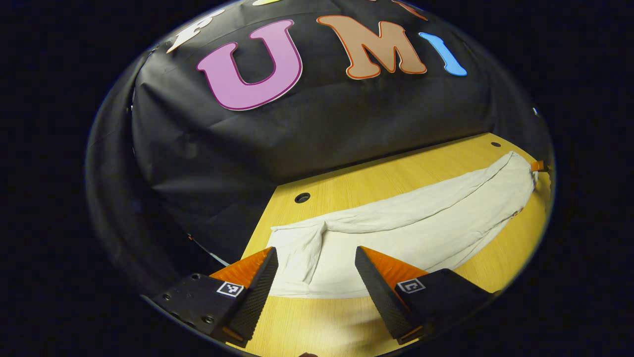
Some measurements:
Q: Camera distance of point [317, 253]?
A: Relative to the camera, point [317, 253] sits at a depth of 0.277 meters.
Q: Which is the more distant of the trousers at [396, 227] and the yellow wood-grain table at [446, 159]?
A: Comparing how far the trousers at [396, 227] and the yellow wood-grain table at [446, 159] are from the camera, the farther is the yellow wood-grain table.
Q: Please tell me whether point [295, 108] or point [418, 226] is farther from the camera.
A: Seen from the camera, of point [295, 108] and point [418, 226] the further one is point [295, 108].
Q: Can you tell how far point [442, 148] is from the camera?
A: The camera's distance to point [442, 148] comes out to 0.468 meters.
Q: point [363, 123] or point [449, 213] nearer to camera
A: In the comparison between point [363, 123] and point [449, 213], the closer to the camera is point [449, 213].
